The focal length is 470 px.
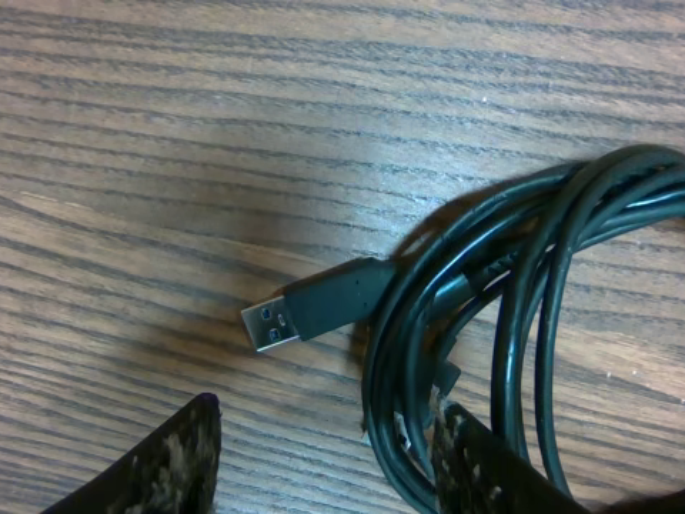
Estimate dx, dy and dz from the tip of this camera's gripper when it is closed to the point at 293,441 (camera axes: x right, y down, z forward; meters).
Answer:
(-0.011, 0.017, 0.032)

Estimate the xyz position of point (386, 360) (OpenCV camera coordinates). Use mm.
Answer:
(11, 26, 118)

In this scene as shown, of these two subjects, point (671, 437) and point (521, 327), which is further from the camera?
point (671, 437)

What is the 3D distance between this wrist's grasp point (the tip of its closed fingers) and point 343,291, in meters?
0.03

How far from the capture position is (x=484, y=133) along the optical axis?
5.08 inches

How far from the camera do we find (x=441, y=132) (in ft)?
0.42

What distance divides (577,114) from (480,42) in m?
0.03

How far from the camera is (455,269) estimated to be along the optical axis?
0.386 ft

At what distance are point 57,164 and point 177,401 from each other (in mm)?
71

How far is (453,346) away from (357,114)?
6.9 cm

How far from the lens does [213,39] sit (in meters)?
0.12

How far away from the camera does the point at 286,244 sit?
0.411ft

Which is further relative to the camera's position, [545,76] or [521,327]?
[545,76]

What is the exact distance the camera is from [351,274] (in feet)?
0.39

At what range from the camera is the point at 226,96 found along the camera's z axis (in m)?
0.12

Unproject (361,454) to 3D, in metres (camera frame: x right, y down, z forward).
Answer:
(0.005, 0.055, 0.129)

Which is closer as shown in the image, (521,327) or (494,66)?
(521,327)

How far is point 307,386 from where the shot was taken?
12.7 cm

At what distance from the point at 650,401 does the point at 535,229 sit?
70 millimetres

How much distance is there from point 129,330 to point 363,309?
0.06m

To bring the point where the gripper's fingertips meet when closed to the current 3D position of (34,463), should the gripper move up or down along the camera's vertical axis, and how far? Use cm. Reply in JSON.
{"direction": "down", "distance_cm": 2.2}

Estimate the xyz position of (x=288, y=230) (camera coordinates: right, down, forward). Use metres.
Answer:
(-0.015, -0.007, 0.125)

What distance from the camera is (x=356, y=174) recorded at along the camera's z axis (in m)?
0.13

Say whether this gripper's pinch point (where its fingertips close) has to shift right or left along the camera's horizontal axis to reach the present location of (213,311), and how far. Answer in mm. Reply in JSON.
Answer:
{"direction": "left", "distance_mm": 32}

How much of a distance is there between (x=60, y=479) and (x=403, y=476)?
92mm
